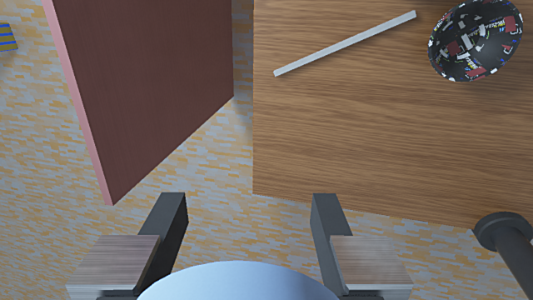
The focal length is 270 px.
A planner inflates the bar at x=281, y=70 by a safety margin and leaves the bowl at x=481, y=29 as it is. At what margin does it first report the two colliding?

3.2cm.

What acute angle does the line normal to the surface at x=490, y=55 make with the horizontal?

28 degrees.

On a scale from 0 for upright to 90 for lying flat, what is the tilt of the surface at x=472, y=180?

90 degrees.

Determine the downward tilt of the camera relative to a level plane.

60 degrees.

